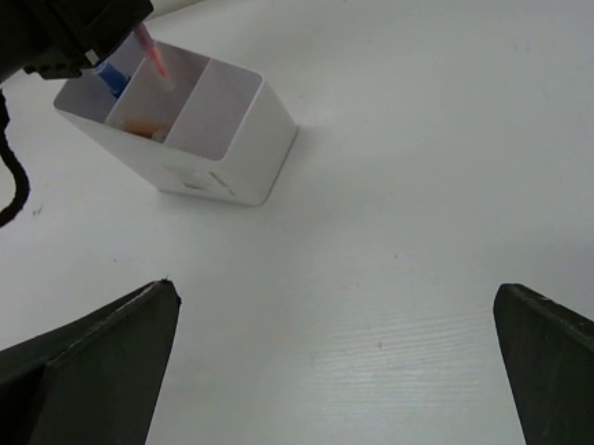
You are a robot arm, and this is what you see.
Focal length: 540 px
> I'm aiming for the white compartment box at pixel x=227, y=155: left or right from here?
To bring the tool in line with the white compartment box at pixel x=227, y=155, nudge it left.
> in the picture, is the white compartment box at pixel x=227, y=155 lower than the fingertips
No.
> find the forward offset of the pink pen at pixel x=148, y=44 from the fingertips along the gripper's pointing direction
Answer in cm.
The axial distance from the jaws to the pink pen at pixel x=148, y=44 is 33.5 cm.
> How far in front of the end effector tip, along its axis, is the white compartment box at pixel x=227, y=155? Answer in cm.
For the fingertips to be even with the white compartment box at pixel x=227, y=155, the arm must advance 23.9 cm.
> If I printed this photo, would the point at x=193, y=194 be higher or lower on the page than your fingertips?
The point at x=193, y=194 is higher in the photo.
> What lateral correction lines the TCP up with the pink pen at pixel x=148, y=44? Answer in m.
The TCP must translate sideways to align with the pink pen at pixel x=148, y=44, by 0.161 m left.
